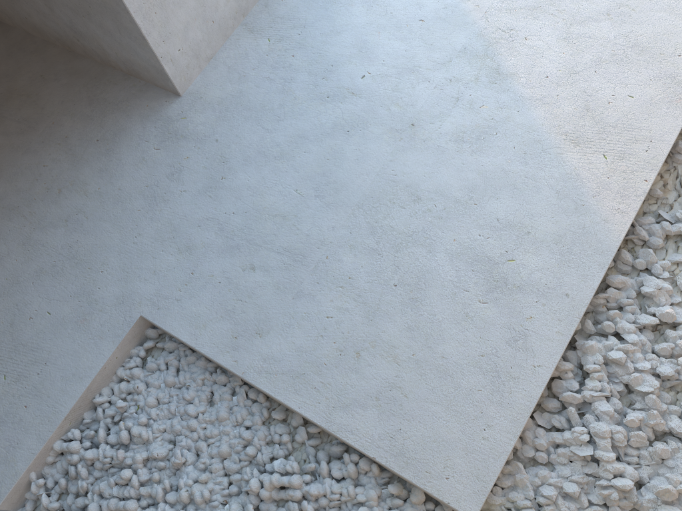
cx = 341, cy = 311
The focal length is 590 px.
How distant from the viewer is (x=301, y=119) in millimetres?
2094

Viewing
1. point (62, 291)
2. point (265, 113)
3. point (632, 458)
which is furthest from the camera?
point (265, 113)

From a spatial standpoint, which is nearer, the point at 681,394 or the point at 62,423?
the point at 681,394

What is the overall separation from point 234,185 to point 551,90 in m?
1.11

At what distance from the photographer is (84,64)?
242cm

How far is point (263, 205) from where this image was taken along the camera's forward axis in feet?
6.50

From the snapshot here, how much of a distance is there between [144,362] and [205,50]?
121 cm

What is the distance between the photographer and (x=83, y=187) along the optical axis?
2163mm

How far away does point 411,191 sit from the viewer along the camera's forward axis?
1894 mm

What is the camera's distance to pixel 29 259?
2.08 meters

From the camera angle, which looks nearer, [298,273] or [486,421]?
[486,421]

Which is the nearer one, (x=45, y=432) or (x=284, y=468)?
(x=284, y=468)

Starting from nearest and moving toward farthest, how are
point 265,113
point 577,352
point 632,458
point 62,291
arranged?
point 632,458
point 577,352
point 62,291
point 265,113

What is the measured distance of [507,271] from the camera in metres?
1.73

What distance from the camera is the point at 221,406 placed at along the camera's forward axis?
5.95 ft

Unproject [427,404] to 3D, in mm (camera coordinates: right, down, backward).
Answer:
(240, 258, -1625)

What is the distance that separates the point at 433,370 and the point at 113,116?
5.23 ft

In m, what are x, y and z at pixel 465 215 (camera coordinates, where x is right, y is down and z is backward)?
(0.39, -0.30, -1.83)

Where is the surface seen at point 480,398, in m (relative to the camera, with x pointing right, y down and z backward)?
(0.38, 0.24, -1.60)

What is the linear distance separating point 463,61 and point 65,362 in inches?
66.3

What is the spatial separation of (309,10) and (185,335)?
1.38m

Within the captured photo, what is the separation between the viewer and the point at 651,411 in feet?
5.09

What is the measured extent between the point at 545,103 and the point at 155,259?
54.8 inches
